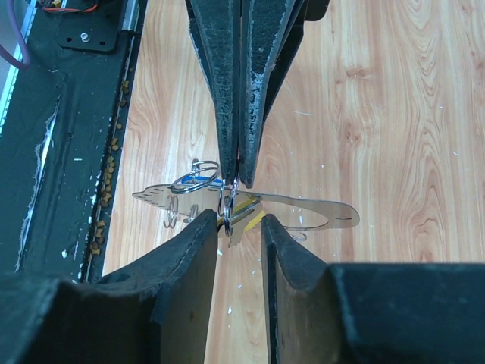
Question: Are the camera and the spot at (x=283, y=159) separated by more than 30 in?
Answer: no

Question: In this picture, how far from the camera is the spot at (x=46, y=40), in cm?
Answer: around 40.4 cm

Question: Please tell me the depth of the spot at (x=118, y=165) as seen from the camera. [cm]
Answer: around 37.8 cm

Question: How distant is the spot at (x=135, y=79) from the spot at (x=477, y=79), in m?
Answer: around 0.453 m

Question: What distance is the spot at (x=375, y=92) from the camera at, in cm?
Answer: around 41.5 cm

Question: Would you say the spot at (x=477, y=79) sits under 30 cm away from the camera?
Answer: no

